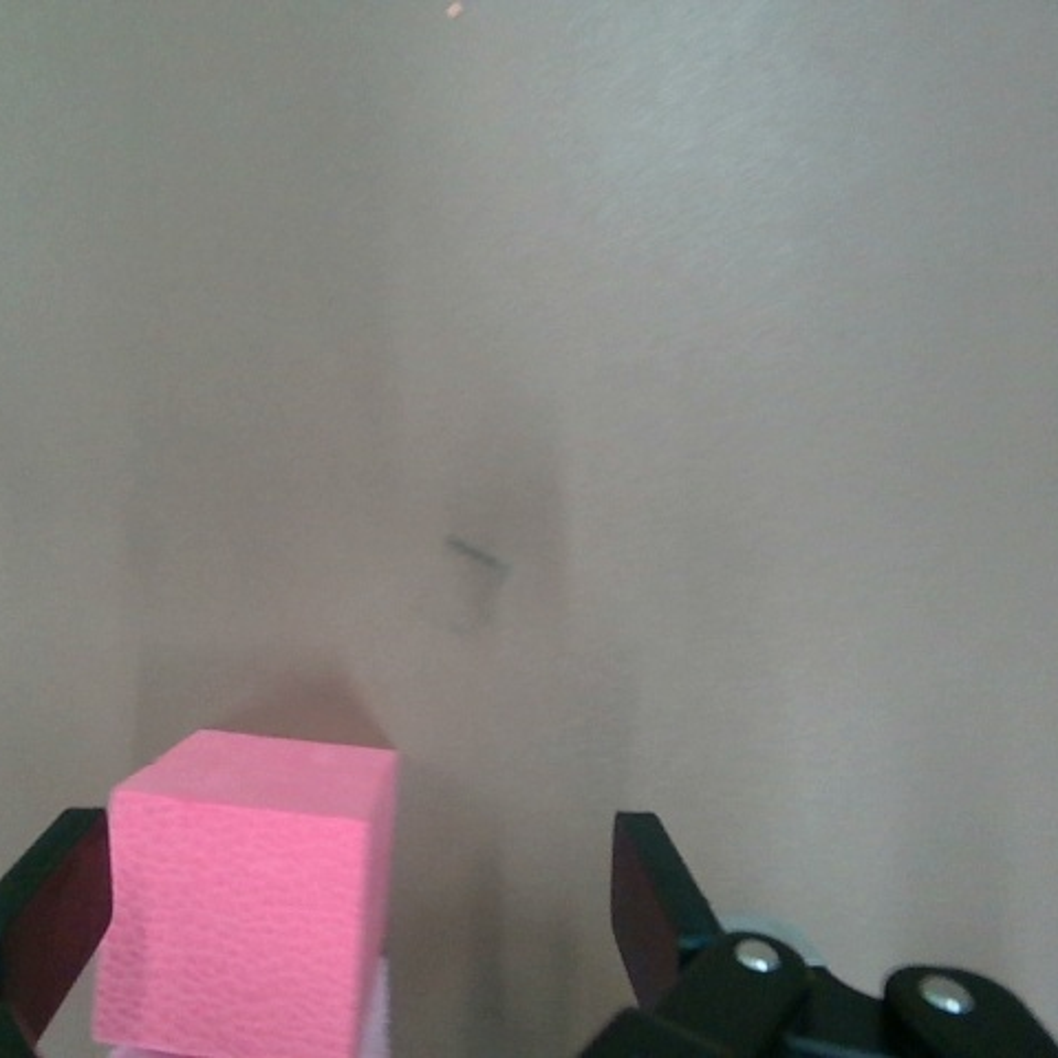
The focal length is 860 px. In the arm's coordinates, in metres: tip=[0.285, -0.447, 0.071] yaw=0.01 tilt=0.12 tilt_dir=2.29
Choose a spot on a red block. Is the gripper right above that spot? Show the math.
Red block: at (254, 882)
Where the gripper would land: (366, 847)
Gap right in the picture ~ -0.023 m
Gap up in the picture ~ -0.007 m
Picture right, in the arm's axes = (cos(yaw), sin(yaw)) = (cos(0.01), sin(0.01)) = (1.000, 0.010)
Picture up, in the arm's axes = (-sin(yaw), cos(yaw)) = (-0.010, 1.000)
Move = gap right * picture right + gap up * picture up = -0.023 * (1.000, 0.010) + (-0.007) * (-0.010, 1.000) = (-0.023, -0.007) m
Target = tip + move = (0.285, -0.447) + (-0.023, -0.007) = (0.262, -0.454) m
Length of the move = sqrt((-0.023)**2 + (-0.007)**2) = 0.024 m
Lined up (within 0.02 m)? 0.024 >= 0.02, so no
